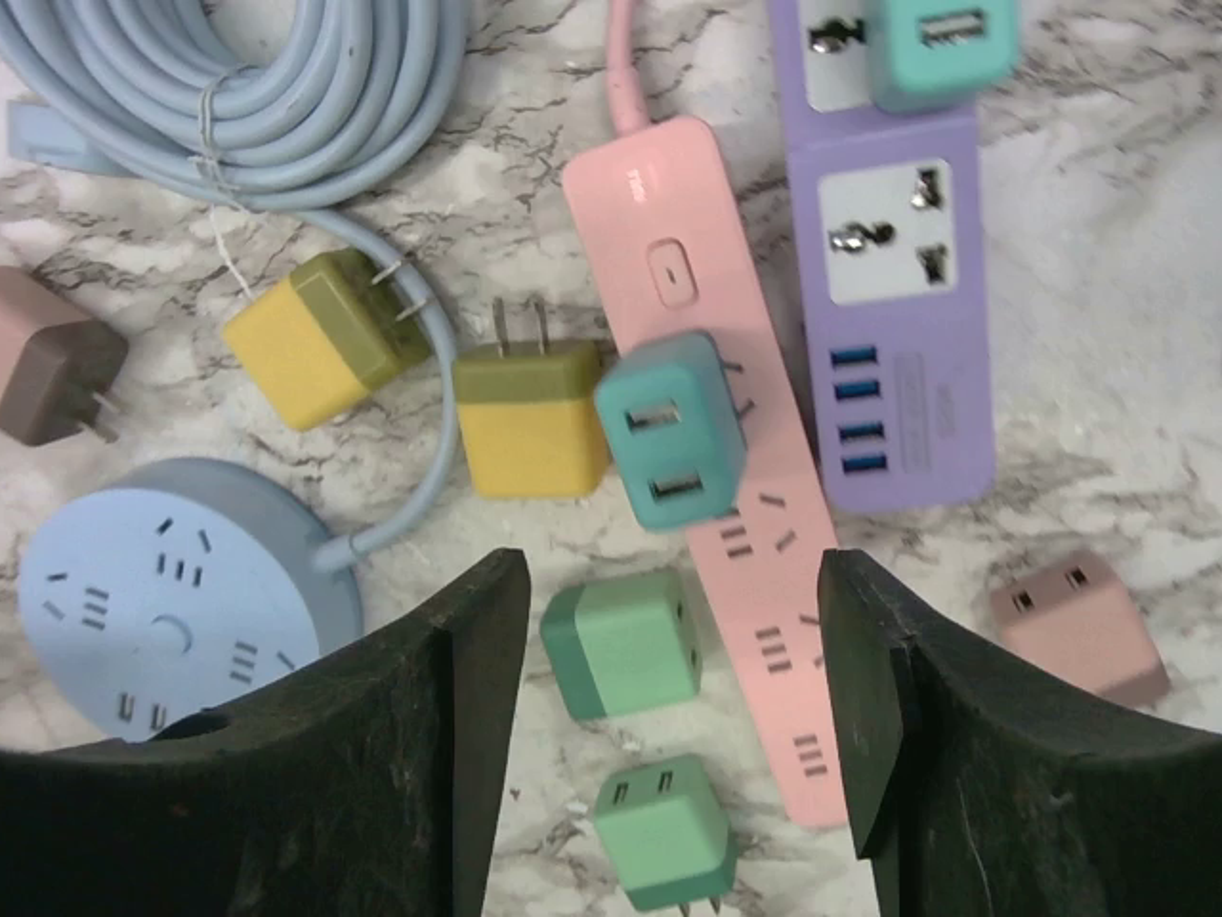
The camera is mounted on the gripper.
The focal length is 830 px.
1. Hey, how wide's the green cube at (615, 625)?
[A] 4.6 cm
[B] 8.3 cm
A
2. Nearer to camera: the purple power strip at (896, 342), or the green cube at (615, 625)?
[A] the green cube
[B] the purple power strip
B
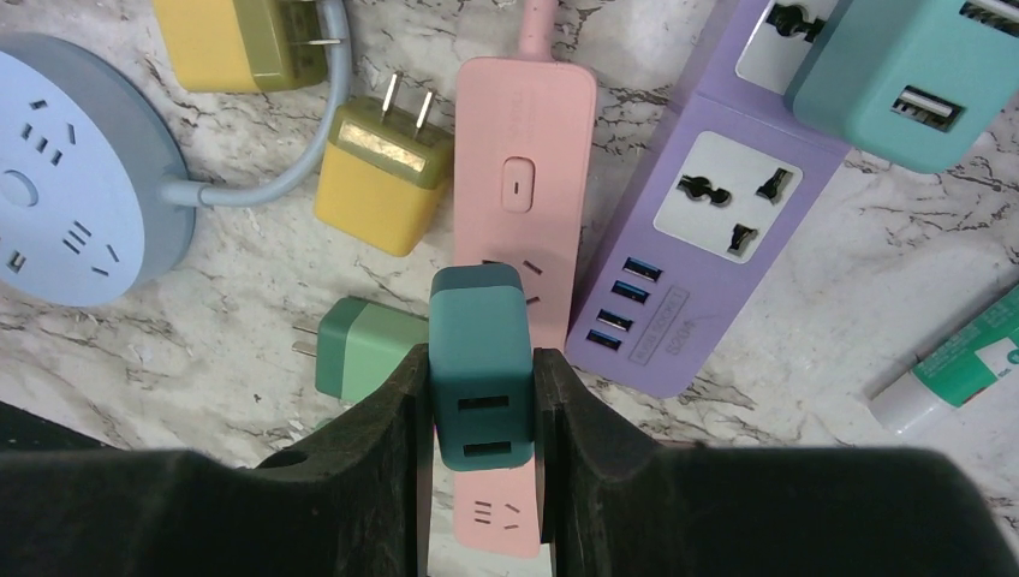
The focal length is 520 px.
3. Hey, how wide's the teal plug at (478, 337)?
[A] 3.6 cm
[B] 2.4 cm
B
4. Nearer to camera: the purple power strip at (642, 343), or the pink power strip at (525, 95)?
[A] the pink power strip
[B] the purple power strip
A
